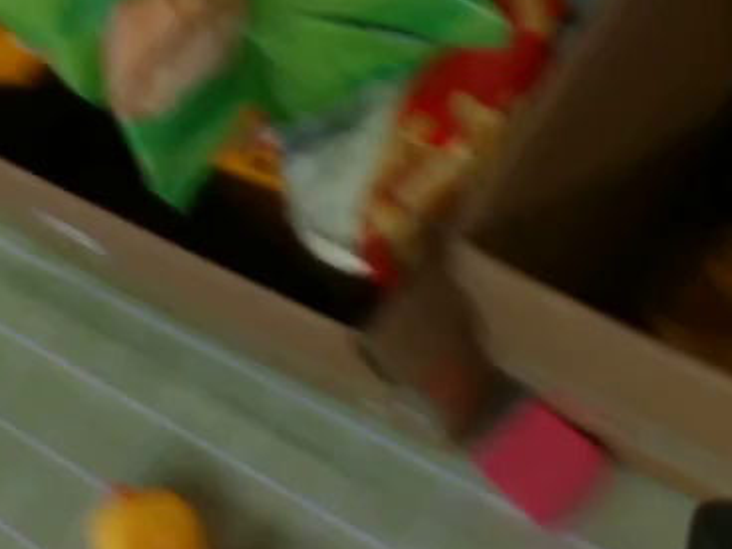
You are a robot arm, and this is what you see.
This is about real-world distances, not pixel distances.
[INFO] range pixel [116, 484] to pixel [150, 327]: 8.0 cm.
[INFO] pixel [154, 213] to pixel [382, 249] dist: 24.4 cm.
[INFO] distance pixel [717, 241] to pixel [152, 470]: 27.2 cm.
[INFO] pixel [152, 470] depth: 56.4 cm.
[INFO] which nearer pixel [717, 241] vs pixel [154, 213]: Pixel [717, 241].
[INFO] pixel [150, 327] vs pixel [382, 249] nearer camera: Pixel [382, 249].
